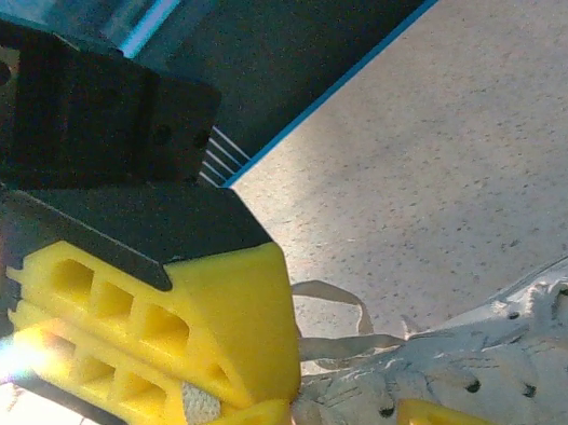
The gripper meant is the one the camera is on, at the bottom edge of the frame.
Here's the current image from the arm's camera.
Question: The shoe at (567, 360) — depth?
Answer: 108 mm.

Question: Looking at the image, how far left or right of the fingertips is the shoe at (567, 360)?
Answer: 58 mm to the right.

